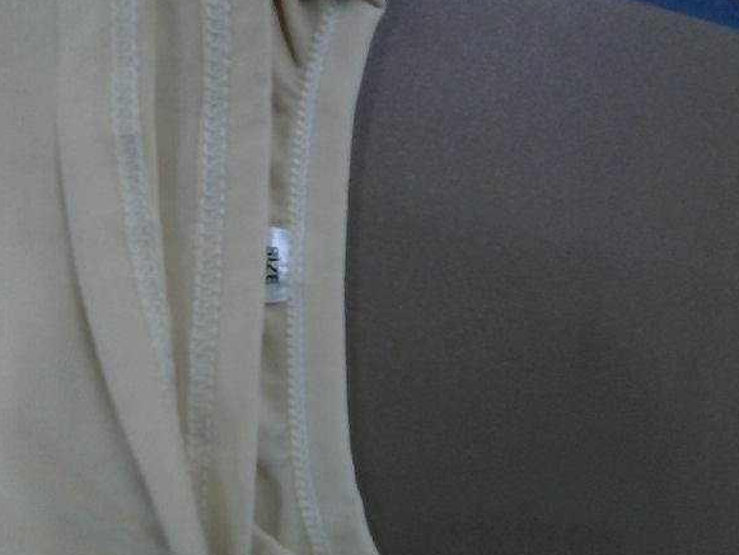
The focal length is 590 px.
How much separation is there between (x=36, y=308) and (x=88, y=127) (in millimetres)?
48

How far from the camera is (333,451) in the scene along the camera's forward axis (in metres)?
0.160

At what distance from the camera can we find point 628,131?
170 millimetres

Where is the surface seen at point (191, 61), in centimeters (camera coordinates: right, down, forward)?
(-4.7, -5.6, 15.5)

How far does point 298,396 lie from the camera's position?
0.523ft

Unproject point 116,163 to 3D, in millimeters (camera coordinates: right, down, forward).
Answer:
(-65, -29, 152)

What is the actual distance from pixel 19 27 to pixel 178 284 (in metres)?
0.076

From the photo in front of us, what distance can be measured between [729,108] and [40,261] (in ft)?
0.651

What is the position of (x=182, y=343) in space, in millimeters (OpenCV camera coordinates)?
(-49, 17, 155)

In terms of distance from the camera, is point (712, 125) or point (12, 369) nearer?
point (12, 369)

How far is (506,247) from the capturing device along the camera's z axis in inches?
6.54

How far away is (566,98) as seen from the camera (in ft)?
0.553

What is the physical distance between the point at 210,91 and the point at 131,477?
0.335 ft

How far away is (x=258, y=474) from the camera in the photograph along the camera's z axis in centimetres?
15.8

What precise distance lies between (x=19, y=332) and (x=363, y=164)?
99mm

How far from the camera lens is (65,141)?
151mm

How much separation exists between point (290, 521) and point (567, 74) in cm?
14.7

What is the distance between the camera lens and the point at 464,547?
16.3cm

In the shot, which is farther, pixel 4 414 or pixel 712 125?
pixel 712 125

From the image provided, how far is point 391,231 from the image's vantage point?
0.163 metres
